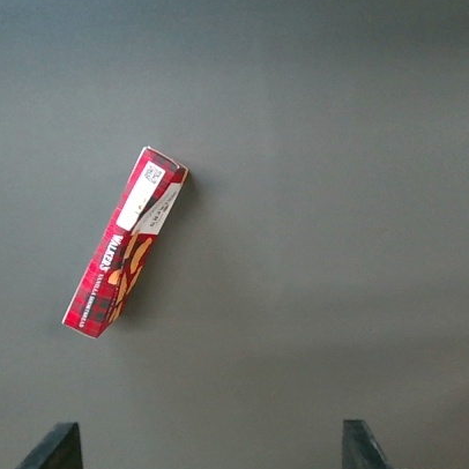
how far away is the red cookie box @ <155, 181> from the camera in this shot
45 cm
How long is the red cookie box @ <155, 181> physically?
21 cm
